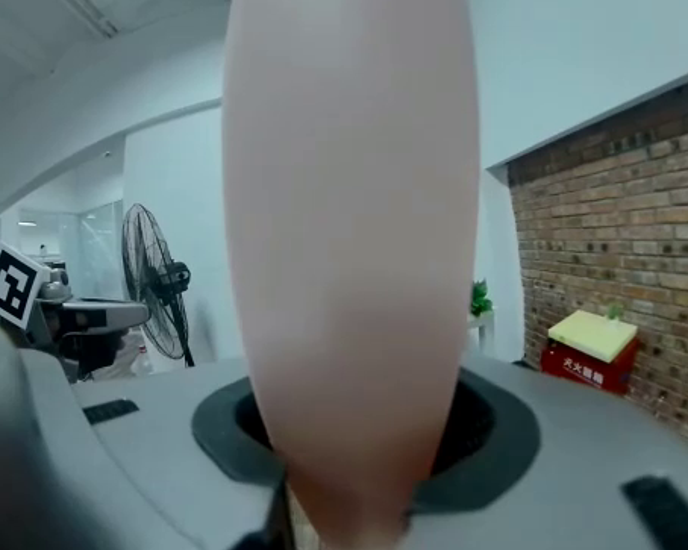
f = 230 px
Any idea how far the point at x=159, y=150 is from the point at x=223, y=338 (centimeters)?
~125.6 centimeters

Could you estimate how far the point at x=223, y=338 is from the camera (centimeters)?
~134.8 centimeters

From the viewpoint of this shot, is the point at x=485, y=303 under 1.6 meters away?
yes

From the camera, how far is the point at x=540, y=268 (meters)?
~1.005 meters

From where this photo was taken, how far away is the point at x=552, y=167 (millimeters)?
~762 millimeters

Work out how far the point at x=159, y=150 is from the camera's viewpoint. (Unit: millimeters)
~1135 millimeters

